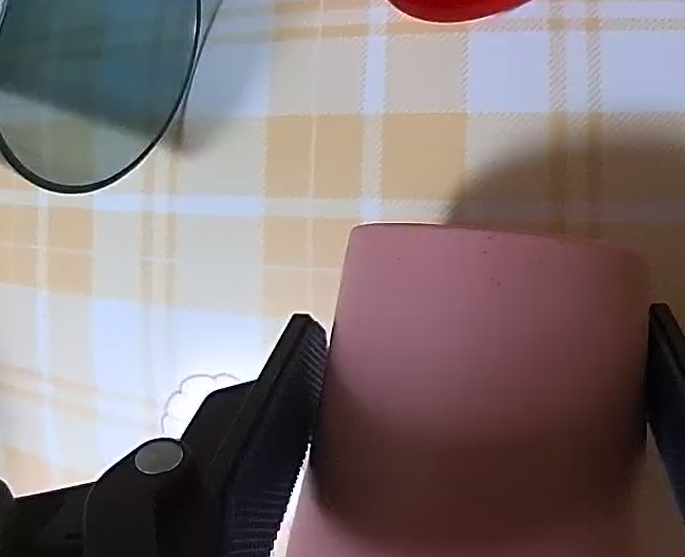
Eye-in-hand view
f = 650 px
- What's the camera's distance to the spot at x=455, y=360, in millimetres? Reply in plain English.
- Looking through the camera, the spot at x=455, y=360 is about 90 millimetres away.
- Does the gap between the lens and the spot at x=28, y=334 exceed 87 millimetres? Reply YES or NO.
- YES
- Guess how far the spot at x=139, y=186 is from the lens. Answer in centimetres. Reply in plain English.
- The distance between the lens and the spot at x=139, y=186 is 17.1 centimetres.
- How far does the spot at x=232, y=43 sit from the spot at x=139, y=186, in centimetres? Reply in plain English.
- The vector from the spot at x=139, y=186 to the spot at x=232, y=43 has a length of 4.6 centimetres.
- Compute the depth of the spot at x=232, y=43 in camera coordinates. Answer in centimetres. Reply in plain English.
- The spot at x=232, y=43 lies at roughly 15.9 centimetres from the camera.
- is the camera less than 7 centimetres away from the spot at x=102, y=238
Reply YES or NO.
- NO
